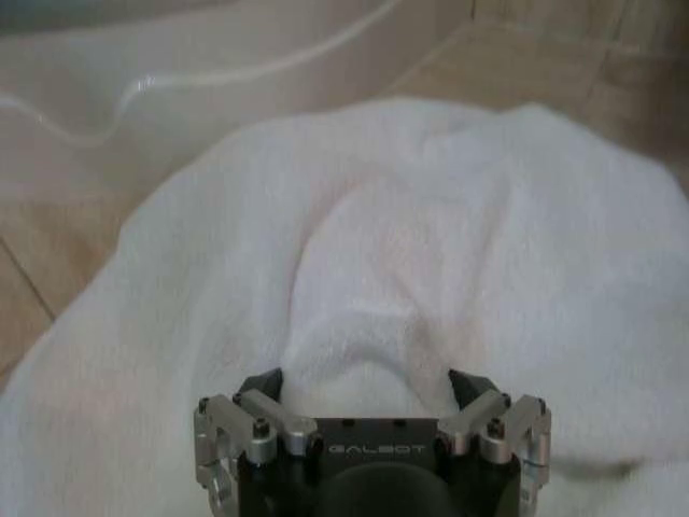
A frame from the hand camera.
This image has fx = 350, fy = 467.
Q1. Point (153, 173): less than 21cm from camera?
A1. no

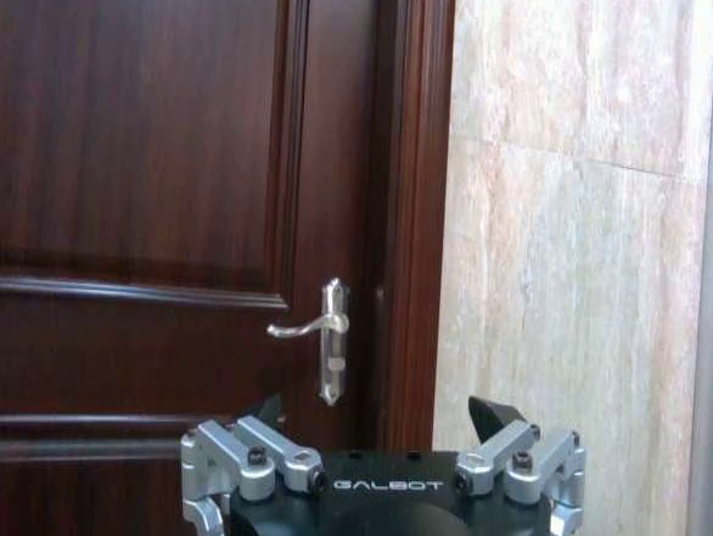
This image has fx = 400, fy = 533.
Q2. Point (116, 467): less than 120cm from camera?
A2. yes

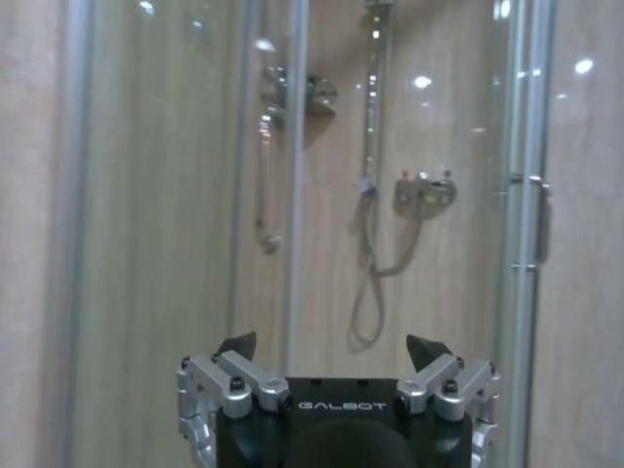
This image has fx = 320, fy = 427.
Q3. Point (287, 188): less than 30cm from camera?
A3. no

